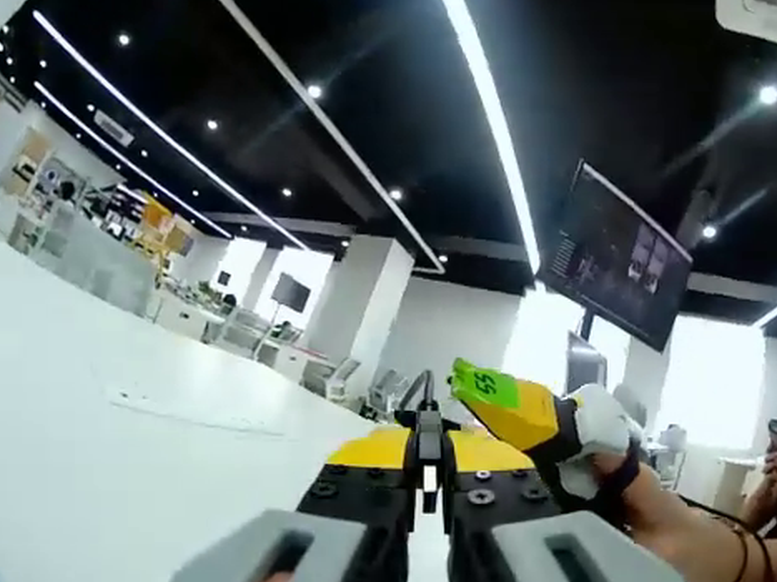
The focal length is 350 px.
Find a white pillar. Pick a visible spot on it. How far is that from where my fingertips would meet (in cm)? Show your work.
Where the fingertips would meet: at (414, 396), depth ~ 12.4 cm
White pillar: at (363, 300), depth ~ 439.7 cm
Forward = object depth - fingertip depth = 439.7 - 12.4 = 427.3 cm
Right of the fingertips ~ -73.2 cm
Down from the fingertips ~ 44.0 cm
Straight-line distance = sqrt(forward**2 + right**2 + down**2) = sqrt(427.3**2 + (-73.2)**2 + 44.0**2) = 435.8 cm
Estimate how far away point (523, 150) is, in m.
2.843
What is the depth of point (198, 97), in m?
3.215
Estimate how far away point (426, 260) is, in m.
5.481
